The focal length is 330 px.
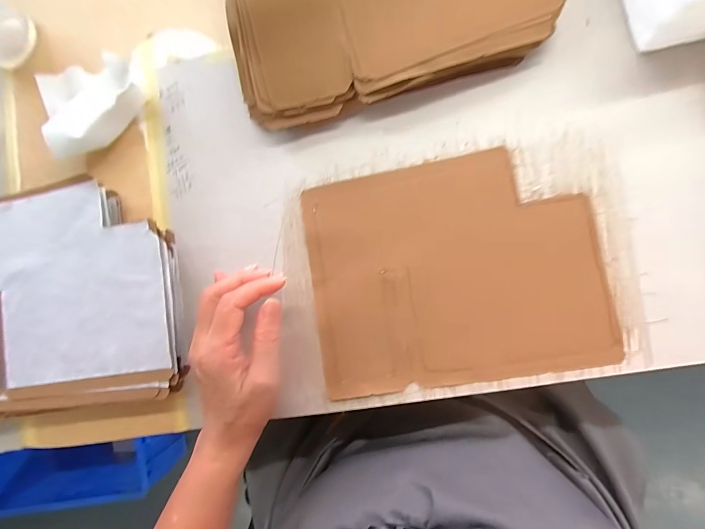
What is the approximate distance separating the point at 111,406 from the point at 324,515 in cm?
21.0

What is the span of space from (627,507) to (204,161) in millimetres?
536

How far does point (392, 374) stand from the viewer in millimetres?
289

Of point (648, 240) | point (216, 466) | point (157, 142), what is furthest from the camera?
point (157, 142)

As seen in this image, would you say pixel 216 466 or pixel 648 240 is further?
pixel 648 240

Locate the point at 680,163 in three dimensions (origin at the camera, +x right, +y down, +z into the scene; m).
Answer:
(0.268, -0.082, 0.271)

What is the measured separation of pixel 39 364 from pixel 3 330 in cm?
4.8

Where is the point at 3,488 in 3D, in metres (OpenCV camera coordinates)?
(-0.904, 0.580, 0.859)

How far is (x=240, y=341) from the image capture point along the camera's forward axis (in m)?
0.251

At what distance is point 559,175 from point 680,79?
122mm

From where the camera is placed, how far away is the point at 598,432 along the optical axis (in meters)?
0.352

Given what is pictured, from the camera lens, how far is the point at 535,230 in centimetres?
28.2

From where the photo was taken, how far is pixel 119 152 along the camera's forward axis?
33.9 centimetres

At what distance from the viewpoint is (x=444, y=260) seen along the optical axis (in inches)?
11.47

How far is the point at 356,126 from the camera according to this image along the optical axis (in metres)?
0.311

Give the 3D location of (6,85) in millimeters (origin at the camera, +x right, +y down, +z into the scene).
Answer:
(-377, -195, 361)

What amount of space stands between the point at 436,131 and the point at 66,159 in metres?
0.374

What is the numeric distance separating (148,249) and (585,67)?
1.361 ft

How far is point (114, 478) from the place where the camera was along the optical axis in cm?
105.8

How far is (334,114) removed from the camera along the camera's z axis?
12.06 inches

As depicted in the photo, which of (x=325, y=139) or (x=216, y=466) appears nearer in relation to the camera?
(x=216, y=466)

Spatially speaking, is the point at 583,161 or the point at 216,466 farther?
the point at 583,161

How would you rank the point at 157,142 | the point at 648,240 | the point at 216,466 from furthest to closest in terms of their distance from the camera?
the point at 157,142, the point at 648,240, the point at 216,466
